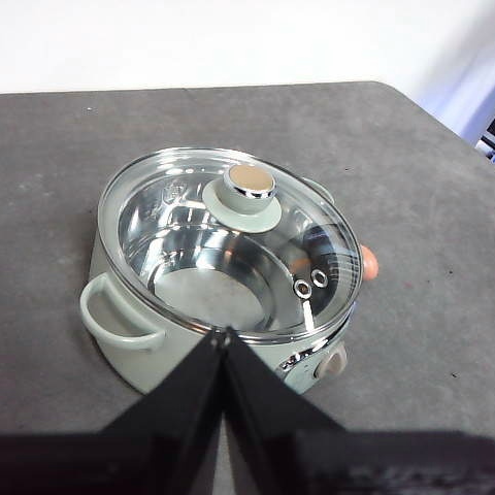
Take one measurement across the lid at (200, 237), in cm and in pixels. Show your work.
Real span: about 23.4 cm
Endpoints: (98, 217), (361, 270)
Span in the image = sqrt((361 - 98)^2 + (270 - 217)^2) = 268 px
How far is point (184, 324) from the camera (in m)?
0.327
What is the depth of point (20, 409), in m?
0.394
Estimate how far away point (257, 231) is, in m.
0.369
